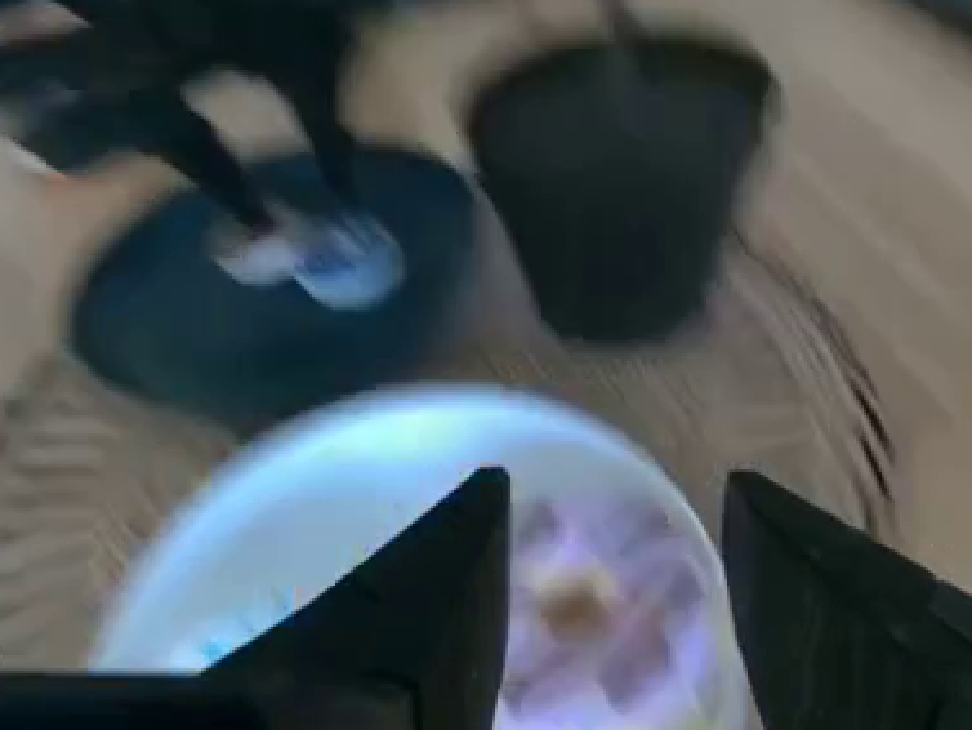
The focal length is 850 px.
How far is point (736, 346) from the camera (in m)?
0.36
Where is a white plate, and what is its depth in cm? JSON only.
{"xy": [344, 475], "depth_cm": 31.8}
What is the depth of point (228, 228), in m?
0.42
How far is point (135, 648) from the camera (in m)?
0.27
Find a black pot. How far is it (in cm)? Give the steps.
Position in the image: (612, 145)
Endpoints: (616, 52), (643, 339)
Apparent size = √((643 − 616)² + (339 − 52)²) = 288 px
Actual size ≈ 11.2 cm
Distance = focal length × actual size ÷ apparent size = 850 × 11.2 ÷ 288 = 33.1 cm
